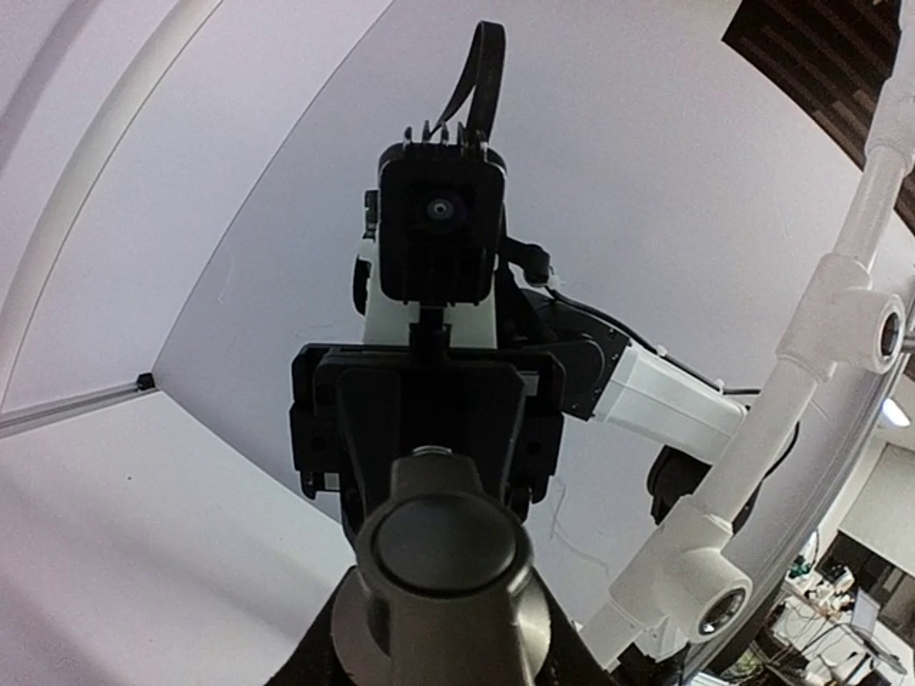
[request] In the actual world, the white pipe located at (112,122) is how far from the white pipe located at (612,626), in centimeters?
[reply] 38.8 cm
